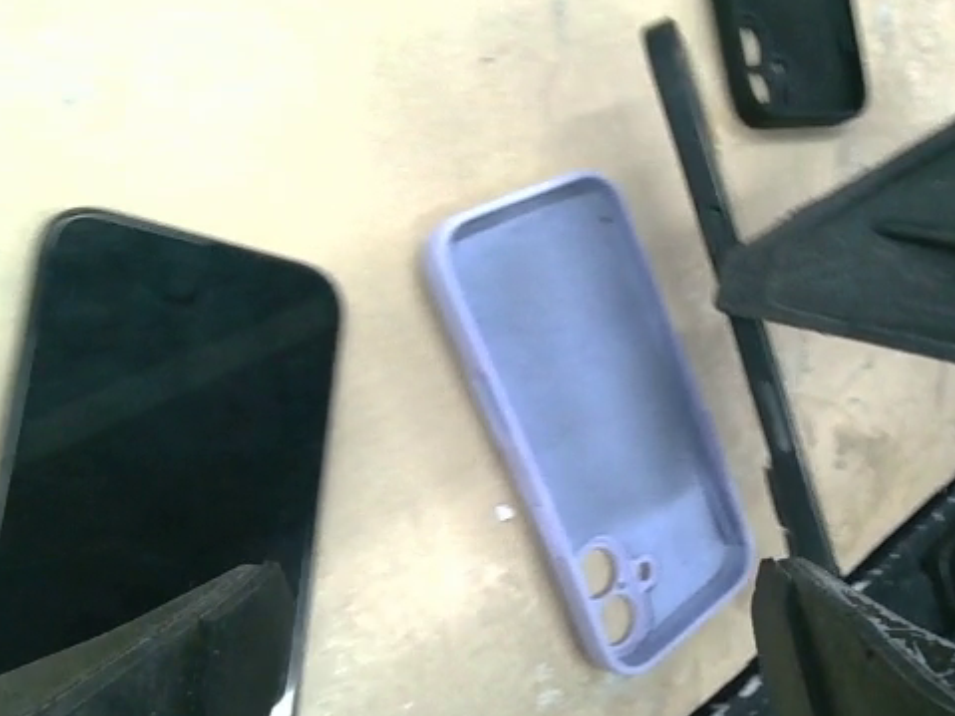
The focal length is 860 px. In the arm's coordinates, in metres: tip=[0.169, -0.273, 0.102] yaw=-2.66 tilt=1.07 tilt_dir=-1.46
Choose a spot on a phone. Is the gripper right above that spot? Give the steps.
Phone: at (172, 395)
Spot straight below the gripper: (336, 564)
Error right in the picture: about -0.044 m
Error up in the picture: about 0.040 m
Picture right, in the arm's axes = (cos(yaw), sin(yaw)) = (cos(-2.66), sin(-2.66)) = (-0.886, -0.463)
Picture up, in the arm's axes = (-sin(yaw), cos(yaw)) = (0.463, -0.886)
Move = error right * picture right + error up * picture up = -0.044 * (-0.886, -0.463) + 0.040 * (0.463, -0.886) = (0.058, -0.015) m
New position = tip + move = (0.169, -0.273) + (0.058, -0.015) = (0.227, -0.288) m
Length of the move = sqrt(0.058^2 + (-0.015)^2) = 0.060 m
Lined up (within 0.02 m)? 0.060 >= 0.02, so no
